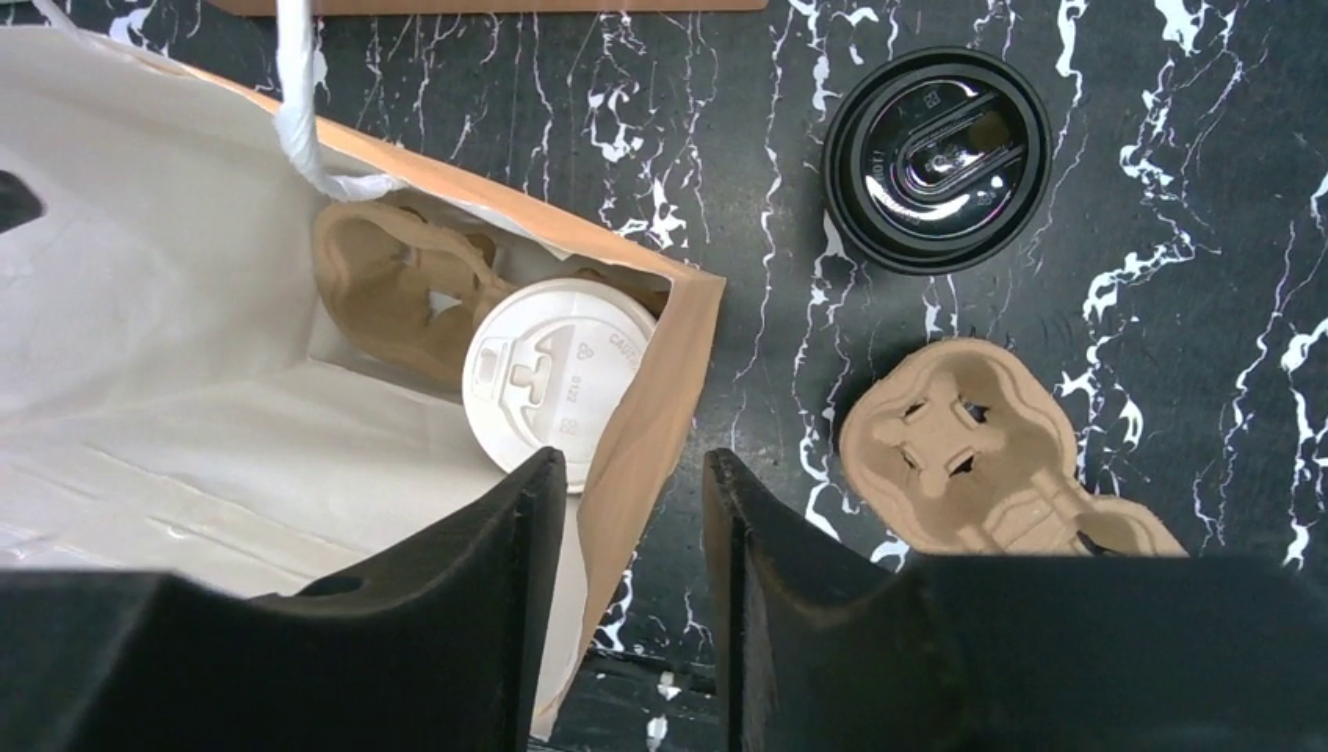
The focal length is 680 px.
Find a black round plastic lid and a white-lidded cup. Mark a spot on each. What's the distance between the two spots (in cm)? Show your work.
Black round plastic lid: at (938, 141), depth ≈ 26.1 cm
White-lidded cup: at (559, 340), depth ≈ 27.6 cm
Gap across the image ≈ 16.7 cm
Depth gap = 27.6 - 26.1 = 1.5 cm
Distance = √(gap across the image² + depth gap²) = √(16.7² + 1.5²) = 16.8 cm
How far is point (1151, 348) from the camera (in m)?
0.376
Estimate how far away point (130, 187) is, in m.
0.236
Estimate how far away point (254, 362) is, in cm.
33.3
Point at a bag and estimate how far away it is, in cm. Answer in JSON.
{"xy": [227, 453], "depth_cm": 25.0}
